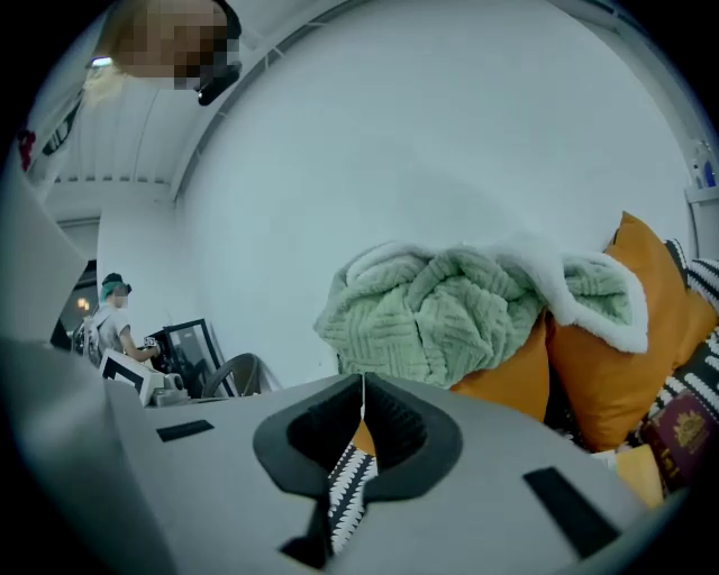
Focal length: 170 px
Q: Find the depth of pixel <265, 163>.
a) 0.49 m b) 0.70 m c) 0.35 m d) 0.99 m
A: b)
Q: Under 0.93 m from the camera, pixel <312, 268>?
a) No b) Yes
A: b)
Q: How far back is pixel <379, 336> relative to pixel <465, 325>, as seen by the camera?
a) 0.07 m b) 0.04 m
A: a)
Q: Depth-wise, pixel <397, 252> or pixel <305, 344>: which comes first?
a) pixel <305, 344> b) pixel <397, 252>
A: b)
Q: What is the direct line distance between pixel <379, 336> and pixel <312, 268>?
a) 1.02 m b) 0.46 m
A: b)
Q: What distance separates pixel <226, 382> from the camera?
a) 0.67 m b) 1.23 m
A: b)
